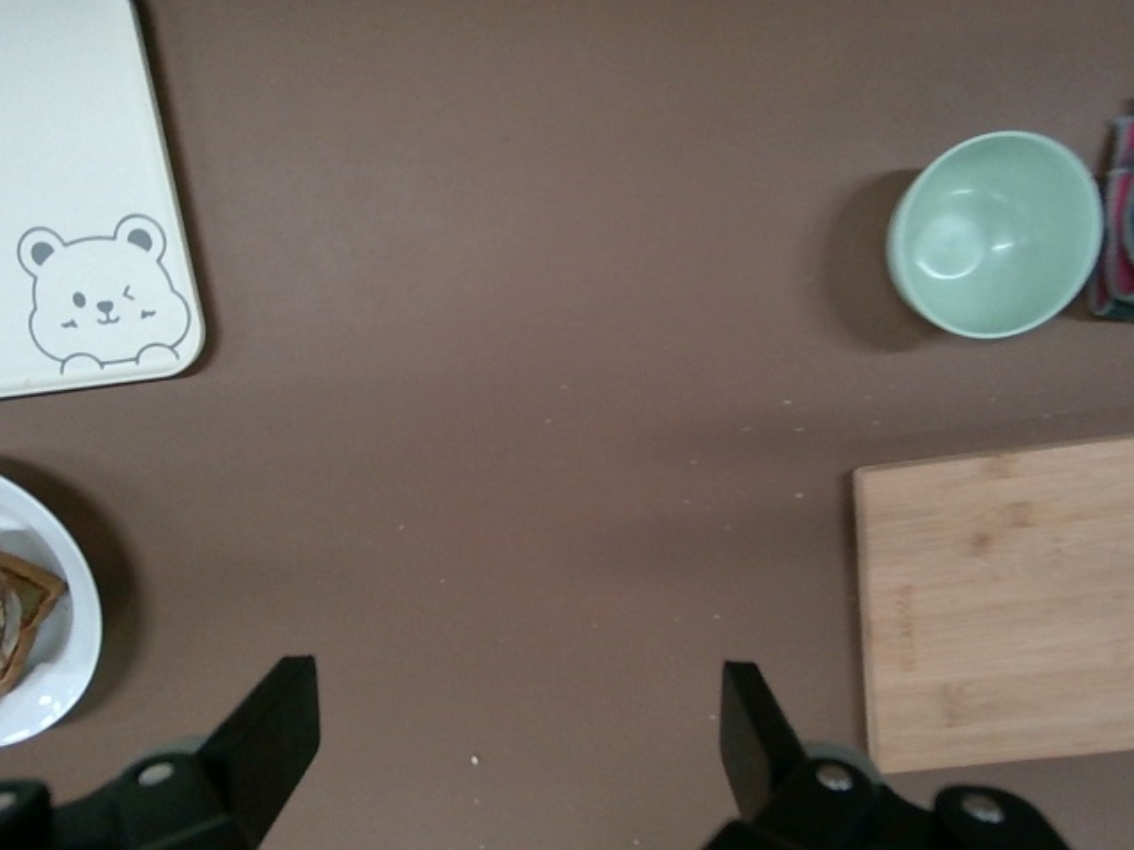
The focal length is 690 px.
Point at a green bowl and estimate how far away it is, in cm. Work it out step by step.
Pixel: (996, 234)
Edge pixels: (924, 172), (1072, 299)
Size in pixels = sqrt((1072 - 924)^2 + (299 - 172)^2) = 195 px
Physical size: about 11.8 cm
Depth = focal length * physical size / size in pixels = 690 * 11.8 / 195 = 41.8 cm
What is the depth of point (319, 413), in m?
0.492
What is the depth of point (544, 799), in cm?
54.0
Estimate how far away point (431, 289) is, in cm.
47.4
